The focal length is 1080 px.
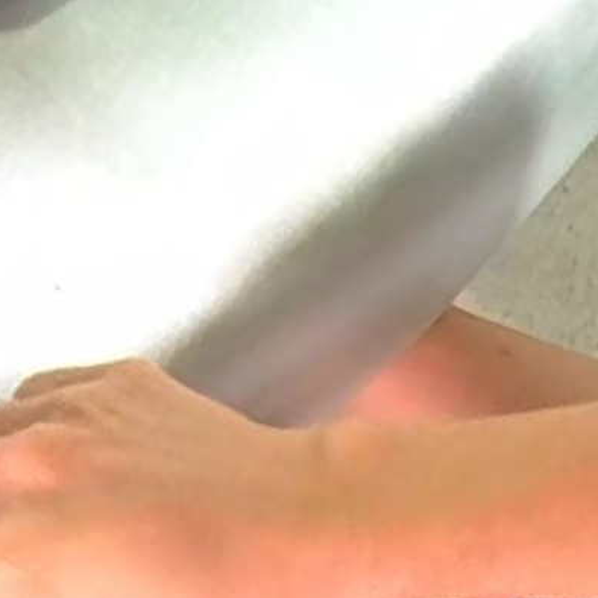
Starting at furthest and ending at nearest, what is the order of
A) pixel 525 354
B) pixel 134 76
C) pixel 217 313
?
pixel 525 354 → pixel 134 76 → pixel 217 313

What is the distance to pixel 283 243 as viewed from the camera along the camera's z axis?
37.7 centimetres

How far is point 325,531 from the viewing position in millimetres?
267

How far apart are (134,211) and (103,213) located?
1.0 centimetres

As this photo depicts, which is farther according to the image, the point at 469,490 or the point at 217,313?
the point at 217,313

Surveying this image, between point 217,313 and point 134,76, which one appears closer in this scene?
point 217,313

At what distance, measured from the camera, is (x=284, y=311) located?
388 mm

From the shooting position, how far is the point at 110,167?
1.277 feet

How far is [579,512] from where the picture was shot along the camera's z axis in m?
0.272

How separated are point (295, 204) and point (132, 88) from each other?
7.8cm

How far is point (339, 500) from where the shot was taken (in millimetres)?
271

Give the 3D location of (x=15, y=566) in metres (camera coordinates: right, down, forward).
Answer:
(-0.060, 0.057, 0.246)

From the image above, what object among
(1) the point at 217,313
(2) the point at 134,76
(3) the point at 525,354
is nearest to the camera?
(1) the point at 217,313

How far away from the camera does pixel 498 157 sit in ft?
1.475

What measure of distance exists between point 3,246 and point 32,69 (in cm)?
7.3

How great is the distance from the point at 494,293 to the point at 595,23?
78.6 centimetres

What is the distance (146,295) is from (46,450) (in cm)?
11.9

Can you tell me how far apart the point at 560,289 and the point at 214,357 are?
0.903m

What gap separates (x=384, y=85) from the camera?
0.398 meters

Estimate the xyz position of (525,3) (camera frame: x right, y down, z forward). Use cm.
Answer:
(9.1, -11.9, 42.0)

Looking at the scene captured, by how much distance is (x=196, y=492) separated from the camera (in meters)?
0.264

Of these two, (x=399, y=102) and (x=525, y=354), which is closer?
(x=399, y=102)

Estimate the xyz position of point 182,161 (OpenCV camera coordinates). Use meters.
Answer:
(-0.041, -0.049, 0.389)
